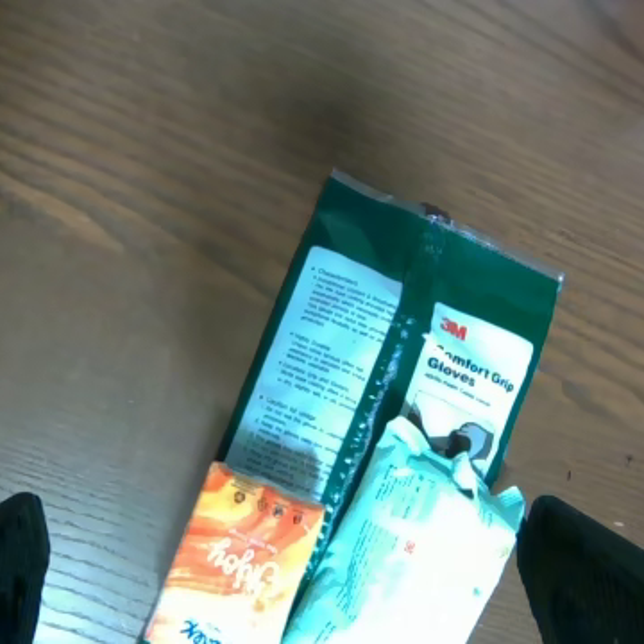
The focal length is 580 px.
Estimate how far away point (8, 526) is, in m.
0.09
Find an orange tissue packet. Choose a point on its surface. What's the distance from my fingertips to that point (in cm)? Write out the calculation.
Where the fingertips would meet: pixel (273, 528), depth: about 9.5 cm
Orange tissue packet: pixel (237, 571), depth: about 23.2 cm
Forward = object depth - fingertip depth = 23.2 - 9.5 = 13.7 cm
Right of the fingertips: about -1.6 cm
Down from the fingertips: about 6.6 cm
Straight-line distance = sqrt(forward^2 + right^2 + down^2) = sqrt(13.7^2 + (-1.6)^2 + 6.6^2) = 15.3 cm
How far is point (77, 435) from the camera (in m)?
0.27
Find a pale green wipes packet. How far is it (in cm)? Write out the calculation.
Location: (421, 548)
Opposite edges: (338, 527), (485, 600)
Apparent span = sqrt((485 - 338)^2 + (600 - 527)^2) = 164 px
Real span: about 7.2 cm
Depth = focal length * real span / apparent span = 580 * 7.2 / 164 = 25.5 cm
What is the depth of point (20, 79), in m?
0.28
